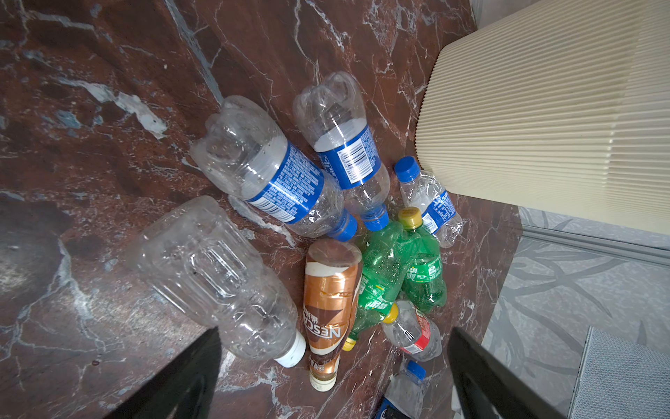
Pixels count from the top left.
Measured against the claw, the white-capped bottle at pixel (x=217, y=279) lies left.
The gap from the gripper tips to the brown bottle at pixel (x=327, y=308) is around 0.137 m.
In the gripper's forward direction, the gap from the tips to the white-capped bottle at pixel (x=217, y=279) measures 0.056 m.
